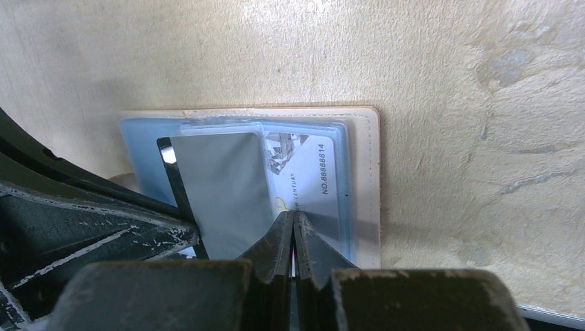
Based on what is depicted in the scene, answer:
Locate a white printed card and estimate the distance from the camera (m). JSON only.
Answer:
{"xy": [310, 169], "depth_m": 0.133}

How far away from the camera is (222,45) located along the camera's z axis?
136mm

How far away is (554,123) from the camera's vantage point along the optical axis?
0.323ft

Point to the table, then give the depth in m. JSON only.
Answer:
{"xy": [448, 83], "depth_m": 0.106}

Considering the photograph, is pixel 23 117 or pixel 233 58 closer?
pixel 233 58

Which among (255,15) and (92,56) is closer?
(255,15)

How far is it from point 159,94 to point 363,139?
0.115 m

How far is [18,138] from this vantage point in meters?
0.135

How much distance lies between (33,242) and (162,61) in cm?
10.3

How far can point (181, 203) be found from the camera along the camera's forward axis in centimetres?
16.8

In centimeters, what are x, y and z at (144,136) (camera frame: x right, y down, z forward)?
(-8.6, -1.9, 16.6)

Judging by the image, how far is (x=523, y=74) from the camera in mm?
96

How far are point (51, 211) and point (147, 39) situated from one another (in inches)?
3.67

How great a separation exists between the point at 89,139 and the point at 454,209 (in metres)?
0.235

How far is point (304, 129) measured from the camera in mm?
127

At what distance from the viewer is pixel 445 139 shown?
115 millimetres

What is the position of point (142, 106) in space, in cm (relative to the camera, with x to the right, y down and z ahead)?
(-9.1, -3.7, 17.5)

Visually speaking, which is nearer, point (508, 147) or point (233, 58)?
point (508, 147)

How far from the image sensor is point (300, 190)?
5.52 inches
